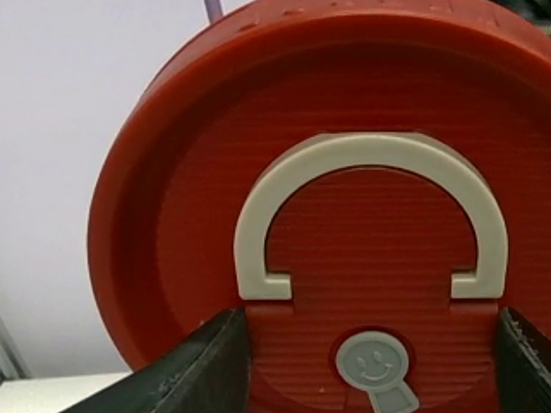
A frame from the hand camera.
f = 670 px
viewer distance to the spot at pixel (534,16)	23 cm.
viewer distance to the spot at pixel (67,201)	78 cm.
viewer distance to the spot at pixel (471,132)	12 cm.
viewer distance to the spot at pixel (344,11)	11 cm.
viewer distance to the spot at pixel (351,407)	15 cm.
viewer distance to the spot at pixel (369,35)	11 cm.
